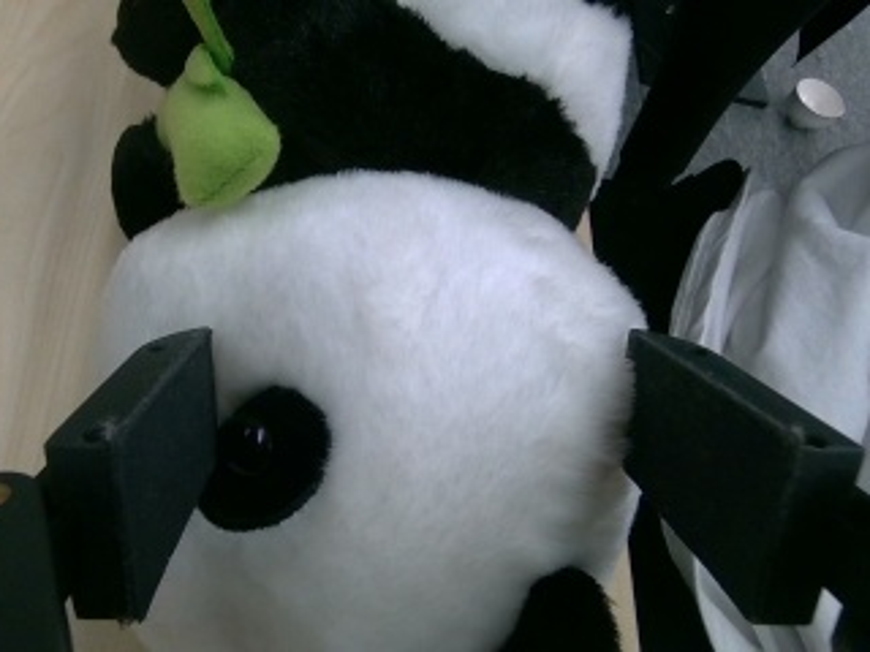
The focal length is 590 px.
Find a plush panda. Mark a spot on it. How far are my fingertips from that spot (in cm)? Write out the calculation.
Where the fingertips would meet: pixel (418, 360), depth ≈ 11.2 cm
Plush panda: pixel (409, 522), depth ≈ 8.6 cm
Ahead = object depth - fingertip depth = 8.6 - 11.2 = -2.6 cm
Right of the fingertips ≈ -0.4 cm
Down from the fingertips ≈ 2.2 cm
Straight-line distance = √(ahead² + right² + down²) = √((-2.6)² + (-0.4)² + 2.2²) = 3.4 cm
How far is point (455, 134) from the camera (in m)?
0.122
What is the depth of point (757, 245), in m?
0.340
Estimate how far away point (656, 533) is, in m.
0.304
